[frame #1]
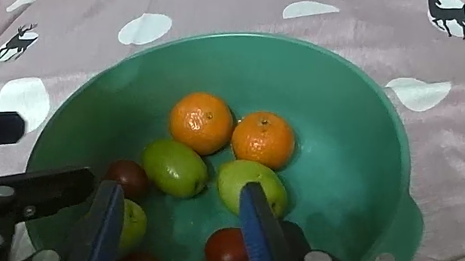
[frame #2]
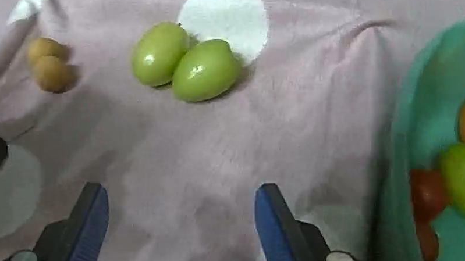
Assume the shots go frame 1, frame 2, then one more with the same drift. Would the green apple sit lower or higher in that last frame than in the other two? higher
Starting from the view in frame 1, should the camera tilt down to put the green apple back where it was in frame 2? yes
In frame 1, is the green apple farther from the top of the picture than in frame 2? yes
